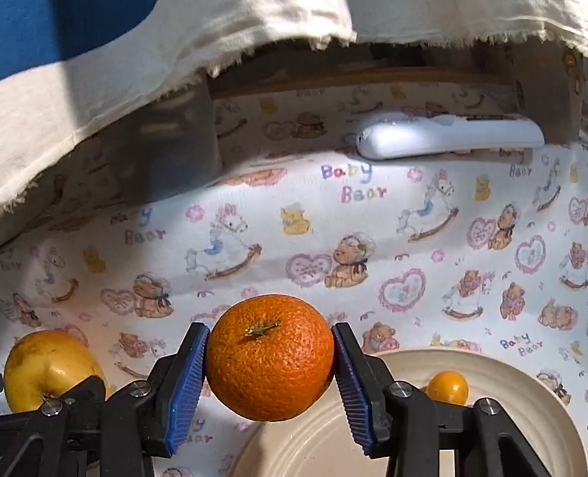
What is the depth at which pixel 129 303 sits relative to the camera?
0.19m

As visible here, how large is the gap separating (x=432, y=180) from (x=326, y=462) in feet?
0.58

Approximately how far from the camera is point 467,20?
0.13 m

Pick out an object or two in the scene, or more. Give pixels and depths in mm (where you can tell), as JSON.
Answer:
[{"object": "plate", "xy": [537, 417]}, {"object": "orange", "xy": [268, 357], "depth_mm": 94}]

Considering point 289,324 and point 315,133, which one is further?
point 315,133

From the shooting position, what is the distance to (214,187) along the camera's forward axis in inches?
6.94

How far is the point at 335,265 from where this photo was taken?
192mm

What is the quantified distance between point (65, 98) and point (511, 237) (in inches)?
11.94

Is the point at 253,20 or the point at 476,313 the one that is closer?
the point at 253,20

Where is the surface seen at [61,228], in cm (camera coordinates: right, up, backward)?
(-16.2, 0.9, -17.2)

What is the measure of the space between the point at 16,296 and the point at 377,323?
292 millimetres

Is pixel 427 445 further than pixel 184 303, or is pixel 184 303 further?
pixel 184 303

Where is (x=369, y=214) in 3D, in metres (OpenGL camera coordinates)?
(0.045, 0.014, -0.180)

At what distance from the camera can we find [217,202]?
172mm

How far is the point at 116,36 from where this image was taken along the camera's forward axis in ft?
0.34

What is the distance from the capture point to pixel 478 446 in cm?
5.2

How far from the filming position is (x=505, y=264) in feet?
0.69
